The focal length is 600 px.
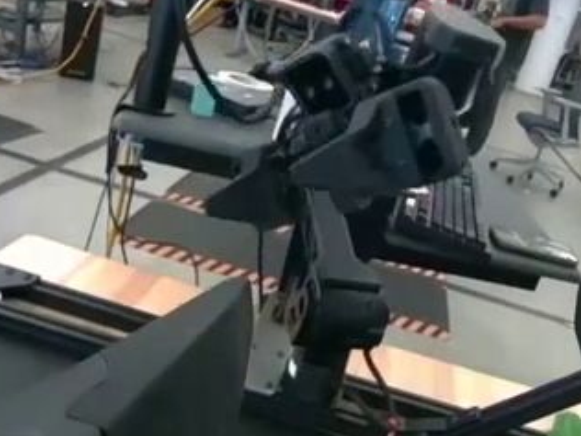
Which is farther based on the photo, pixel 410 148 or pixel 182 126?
pixel 182 126

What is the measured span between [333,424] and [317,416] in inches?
0.71

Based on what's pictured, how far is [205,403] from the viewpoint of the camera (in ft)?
0.278

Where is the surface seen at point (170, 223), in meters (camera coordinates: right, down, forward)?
(-0.516, 0.023, 2.691)

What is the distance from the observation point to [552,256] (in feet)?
2.585

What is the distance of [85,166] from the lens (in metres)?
3.183

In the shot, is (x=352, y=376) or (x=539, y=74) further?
(x=539, y=74)

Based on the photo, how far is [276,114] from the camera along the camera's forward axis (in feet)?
3.436

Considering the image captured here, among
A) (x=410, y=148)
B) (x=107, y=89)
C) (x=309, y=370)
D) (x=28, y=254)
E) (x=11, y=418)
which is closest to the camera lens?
(x=11, y=418)

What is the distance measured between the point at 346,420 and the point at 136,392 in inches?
21.92

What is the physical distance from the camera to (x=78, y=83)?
4414 millimetres

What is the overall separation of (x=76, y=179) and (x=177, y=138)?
231.8cm

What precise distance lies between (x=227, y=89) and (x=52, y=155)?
2.457m

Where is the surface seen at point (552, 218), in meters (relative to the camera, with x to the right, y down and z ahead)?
(1.840, 0.002, 3.991)

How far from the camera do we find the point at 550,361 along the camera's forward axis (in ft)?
7.870

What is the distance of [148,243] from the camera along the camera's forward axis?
8.201 ft

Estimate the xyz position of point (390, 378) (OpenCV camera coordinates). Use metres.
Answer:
(0.115, 0.182, 0.672)

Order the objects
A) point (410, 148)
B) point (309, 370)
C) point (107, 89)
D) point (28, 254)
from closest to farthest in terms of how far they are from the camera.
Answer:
1. point (410, 148)
2. point (309, 370)
3. point (28, 254)
4. point (107, 89)

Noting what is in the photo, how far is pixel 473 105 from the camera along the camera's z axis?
0.426m

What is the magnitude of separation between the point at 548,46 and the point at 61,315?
16.663 ft

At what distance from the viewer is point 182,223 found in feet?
8.915

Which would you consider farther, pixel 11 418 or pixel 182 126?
pixel 182 126

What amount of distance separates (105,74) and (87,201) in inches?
87.17
